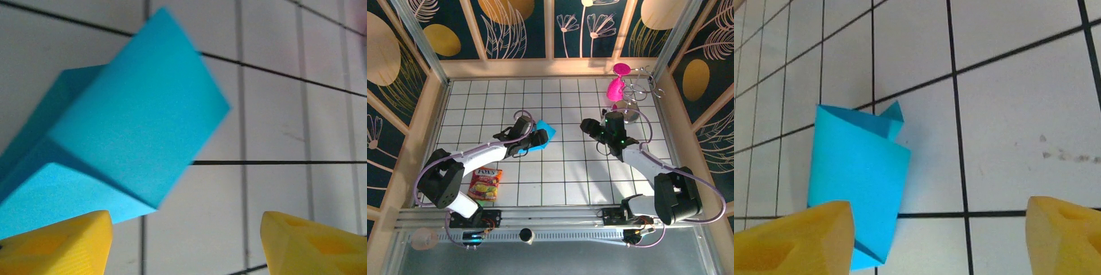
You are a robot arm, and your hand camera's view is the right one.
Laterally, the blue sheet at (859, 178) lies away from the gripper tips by 57 millimetres left.
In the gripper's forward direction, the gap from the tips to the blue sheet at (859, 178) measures 146 millimetres.
